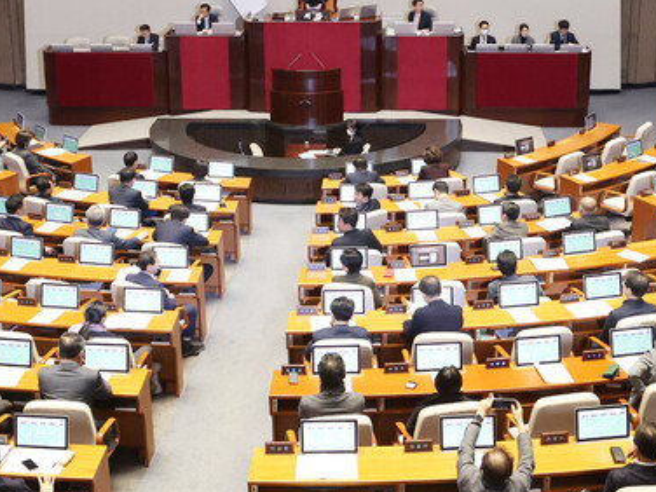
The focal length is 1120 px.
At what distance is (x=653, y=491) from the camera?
5979mm

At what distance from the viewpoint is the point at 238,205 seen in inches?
513

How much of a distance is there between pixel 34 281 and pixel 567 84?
1057 centimetres

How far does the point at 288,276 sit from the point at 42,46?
1002 cm

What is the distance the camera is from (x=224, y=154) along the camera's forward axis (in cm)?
1551

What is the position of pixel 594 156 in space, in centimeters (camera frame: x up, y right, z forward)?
(112, 331, 1385)

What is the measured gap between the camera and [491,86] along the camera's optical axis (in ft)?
58.2

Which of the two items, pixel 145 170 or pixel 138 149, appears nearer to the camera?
pixel 145 170

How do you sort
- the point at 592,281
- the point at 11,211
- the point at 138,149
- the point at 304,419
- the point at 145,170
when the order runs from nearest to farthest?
the point at 304,419, the point at 592,281, the point at 11,211, the point at 145,170, the point at 138,149

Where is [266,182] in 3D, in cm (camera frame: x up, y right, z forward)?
(83, -81, 1457)

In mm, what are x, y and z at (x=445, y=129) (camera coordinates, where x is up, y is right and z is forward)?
(1714, 1739, 16429)

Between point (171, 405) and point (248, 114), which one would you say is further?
point (248, 114)

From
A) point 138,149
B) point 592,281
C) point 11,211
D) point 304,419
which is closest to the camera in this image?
point 304,419

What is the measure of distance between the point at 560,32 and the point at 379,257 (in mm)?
8523

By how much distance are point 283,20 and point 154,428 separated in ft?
33.5

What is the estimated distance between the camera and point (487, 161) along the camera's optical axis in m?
16.1

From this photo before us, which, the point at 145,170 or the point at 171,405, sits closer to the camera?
the point at 171,405

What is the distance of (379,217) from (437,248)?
134 centimetres

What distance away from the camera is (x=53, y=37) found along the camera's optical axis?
1992 centimetres

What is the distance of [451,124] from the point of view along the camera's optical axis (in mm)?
16718

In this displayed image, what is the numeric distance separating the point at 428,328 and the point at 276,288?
11.4 feet

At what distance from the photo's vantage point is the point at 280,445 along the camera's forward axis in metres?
6.87

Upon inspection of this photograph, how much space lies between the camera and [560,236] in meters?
11.2
